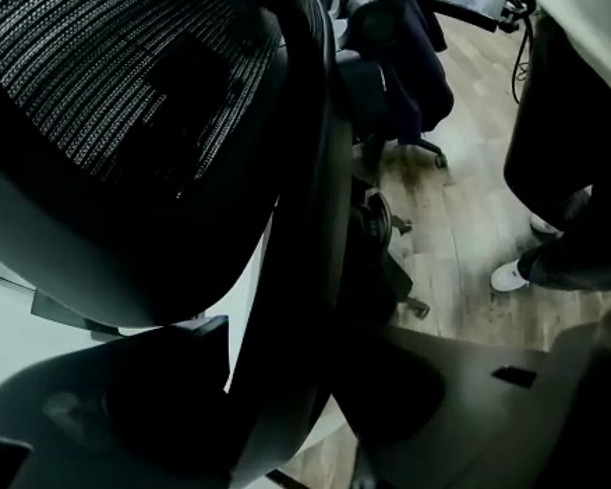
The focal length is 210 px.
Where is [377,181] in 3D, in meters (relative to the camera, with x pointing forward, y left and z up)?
(1.160, -0.417, 0.347)

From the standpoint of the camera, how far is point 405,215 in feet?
3.42

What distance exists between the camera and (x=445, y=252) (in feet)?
2.94

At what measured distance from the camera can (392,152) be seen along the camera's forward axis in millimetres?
1141

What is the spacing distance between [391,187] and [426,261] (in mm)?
431

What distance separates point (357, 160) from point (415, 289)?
32.50 inches

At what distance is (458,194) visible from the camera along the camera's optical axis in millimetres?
896

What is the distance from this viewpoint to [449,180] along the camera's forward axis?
92.8cm

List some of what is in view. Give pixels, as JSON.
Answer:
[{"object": "mesh headrest", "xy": [112, 39]}]

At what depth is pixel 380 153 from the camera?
1113 millimetres

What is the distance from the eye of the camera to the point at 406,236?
102.2cm

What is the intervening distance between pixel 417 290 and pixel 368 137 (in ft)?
2.33

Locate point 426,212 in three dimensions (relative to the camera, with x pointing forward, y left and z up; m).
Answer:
(0.982, -0.593, 0.142)

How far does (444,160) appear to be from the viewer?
932 millimetres

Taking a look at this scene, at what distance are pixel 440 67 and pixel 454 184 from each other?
0.57 m

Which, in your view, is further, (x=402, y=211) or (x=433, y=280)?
(x=402, y=211)
